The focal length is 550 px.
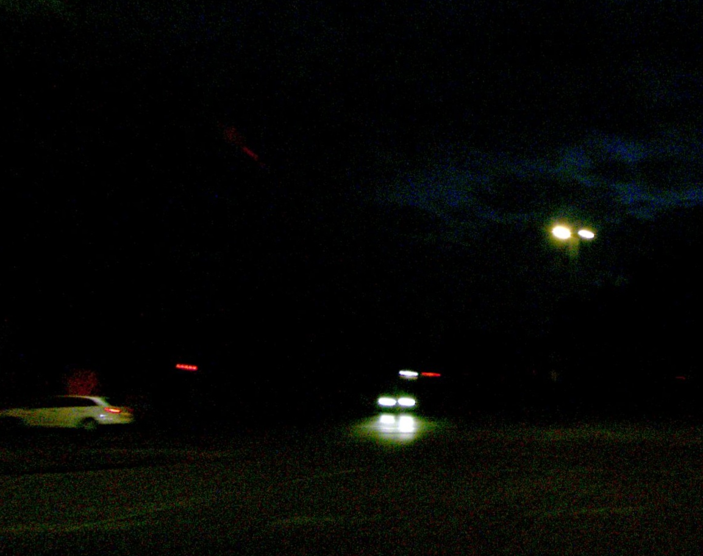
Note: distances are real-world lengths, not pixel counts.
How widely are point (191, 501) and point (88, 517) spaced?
51.3 inches

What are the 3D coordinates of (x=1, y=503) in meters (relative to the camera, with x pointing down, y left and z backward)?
(3.45, 5.08, -9.58)

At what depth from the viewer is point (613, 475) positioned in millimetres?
9524

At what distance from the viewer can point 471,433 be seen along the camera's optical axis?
67.1ft

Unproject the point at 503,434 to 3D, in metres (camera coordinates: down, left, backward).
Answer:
(5.68, -5.66, -19.77)

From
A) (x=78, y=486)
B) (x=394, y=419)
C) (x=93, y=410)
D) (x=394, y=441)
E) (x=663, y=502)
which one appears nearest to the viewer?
(x=663, y=502)

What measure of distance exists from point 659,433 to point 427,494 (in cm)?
1424

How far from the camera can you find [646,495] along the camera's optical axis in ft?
24.6

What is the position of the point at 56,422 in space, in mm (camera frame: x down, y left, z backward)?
(5339, 10095, -22793)

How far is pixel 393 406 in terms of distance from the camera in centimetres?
3777

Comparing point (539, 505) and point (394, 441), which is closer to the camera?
point (539, 505)

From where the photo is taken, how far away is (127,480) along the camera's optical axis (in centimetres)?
1153

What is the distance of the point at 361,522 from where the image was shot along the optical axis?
700 centimetres

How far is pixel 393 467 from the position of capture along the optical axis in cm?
1178

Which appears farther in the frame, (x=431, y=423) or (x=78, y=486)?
(x=431, y=423)

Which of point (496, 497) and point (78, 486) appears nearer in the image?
point (496, 497)

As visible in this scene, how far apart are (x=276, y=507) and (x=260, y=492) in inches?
55.4

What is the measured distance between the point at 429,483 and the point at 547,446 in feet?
22.9

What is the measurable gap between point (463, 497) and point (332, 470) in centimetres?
407

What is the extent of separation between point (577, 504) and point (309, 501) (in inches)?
163

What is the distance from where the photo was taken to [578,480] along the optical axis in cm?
916

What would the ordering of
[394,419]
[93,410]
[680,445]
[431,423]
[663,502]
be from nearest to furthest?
[663,502] → [680,445] → [93,410] → [431,423] → [394,419]

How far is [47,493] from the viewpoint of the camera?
10353 millimetres
